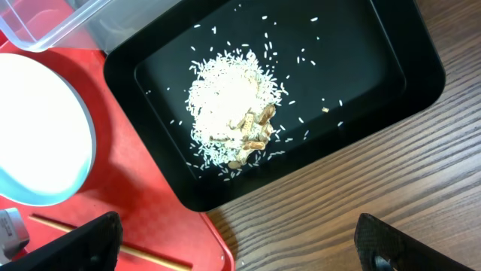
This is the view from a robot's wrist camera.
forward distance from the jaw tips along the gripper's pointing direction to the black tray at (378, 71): 17 centimetres.
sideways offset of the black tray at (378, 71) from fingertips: 14 centimetres to the right.
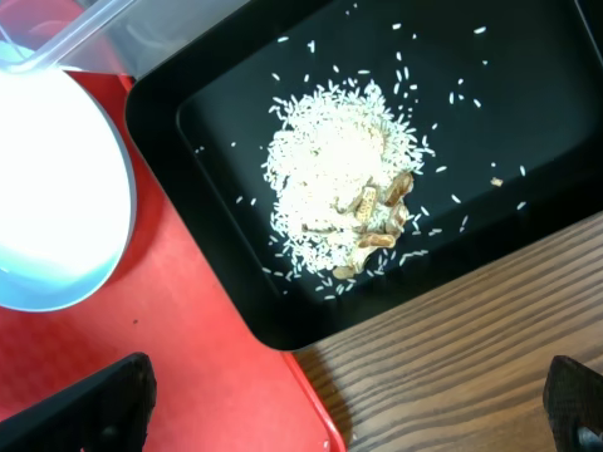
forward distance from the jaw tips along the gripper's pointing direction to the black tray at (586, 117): 17 centimetres.
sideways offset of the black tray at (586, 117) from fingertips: 14 centimetres to the right.
